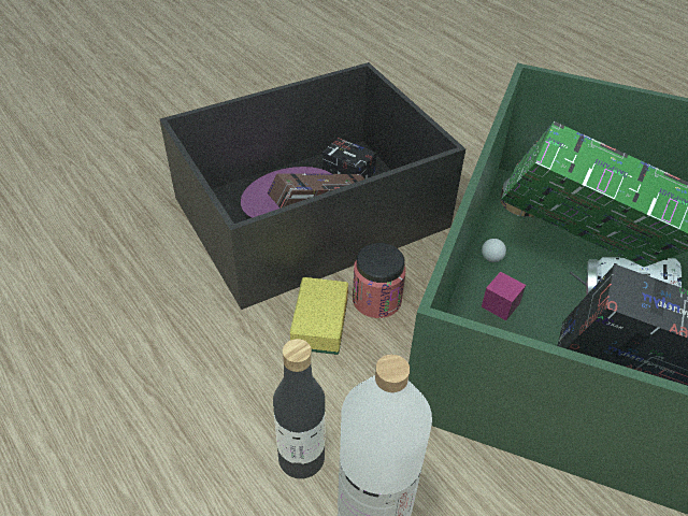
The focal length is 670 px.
Of the box at column 348, row 159 and the bottle at column 383, row 443, the one with the larger depth is the box.
The jar at column 378, row 280 and the point at column 376, row 103 differ in depth, and the closer of them is the jar at column 378, row 280.
The z-distance from the camera to the sponge at column 320, row 314 is 38.5 inches.
Seen from the camera, the point at column 576, row 126 lies at a depth of 46.2 inches.
The z-distance from the camera to the point at column 45, row 187 is 48.2 inches.
From where the picture was taken, the point at column 155, row 127 is about 53.7 inches away.
